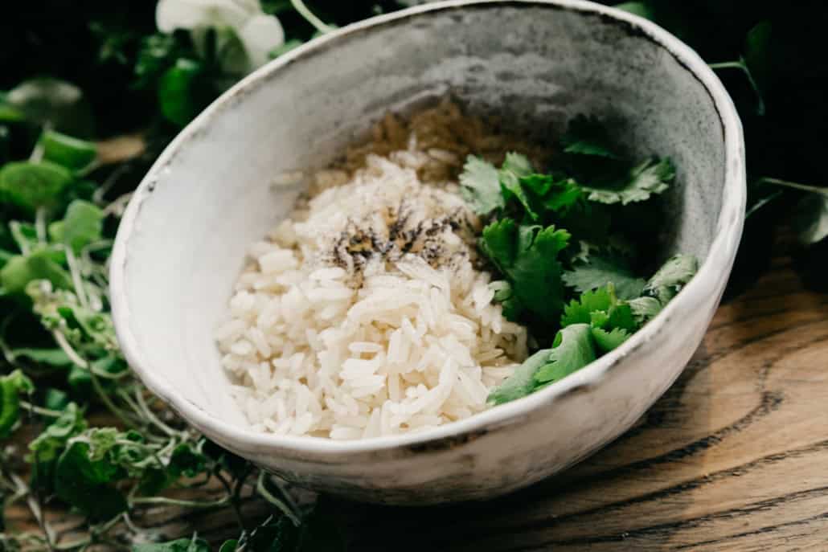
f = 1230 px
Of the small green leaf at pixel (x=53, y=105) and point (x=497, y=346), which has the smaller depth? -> point (x=497, y=346)
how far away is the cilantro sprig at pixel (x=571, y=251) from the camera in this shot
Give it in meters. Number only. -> 0.263
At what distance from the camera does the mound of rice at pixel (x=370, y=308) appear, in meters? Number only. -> 0.252
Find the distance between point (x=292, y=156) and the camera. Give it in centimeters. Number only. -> 29.6
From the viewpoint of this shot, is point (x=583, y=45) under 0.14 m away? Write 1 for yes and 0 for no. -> 0
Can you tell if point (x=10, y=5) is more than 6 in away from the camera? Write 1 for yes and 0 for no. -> 1
